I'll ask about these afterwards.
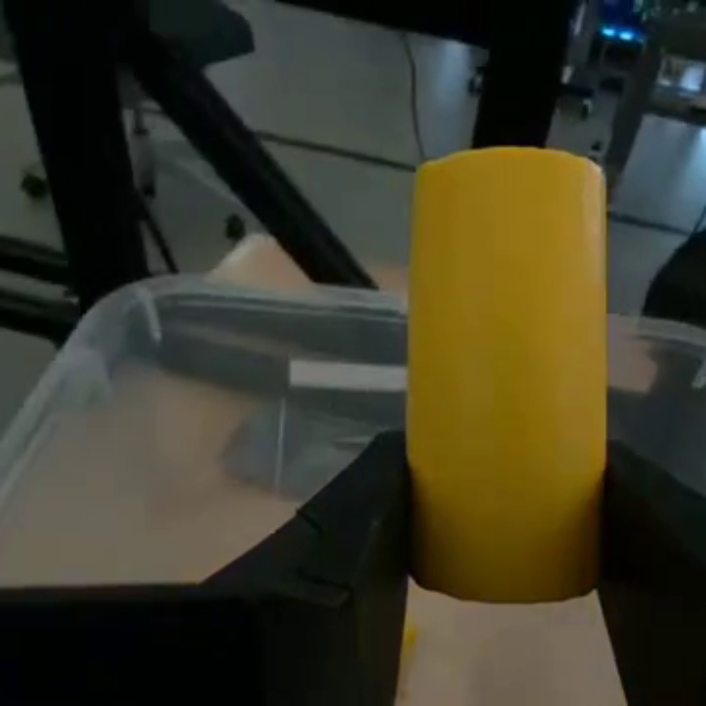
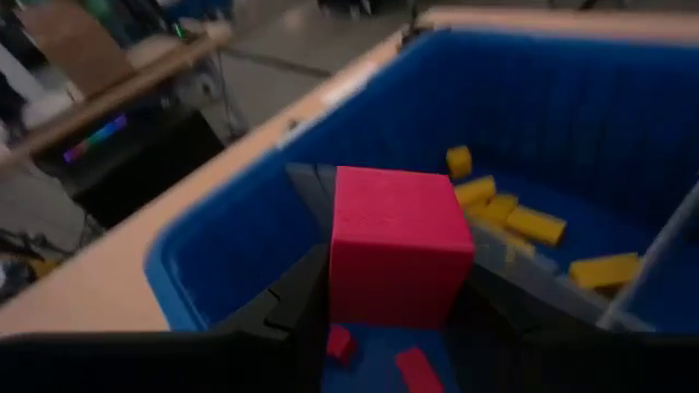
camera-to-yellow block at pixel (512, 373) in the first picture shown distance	8.1 cm.
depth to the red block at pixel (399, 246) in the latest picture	7.7 cm.
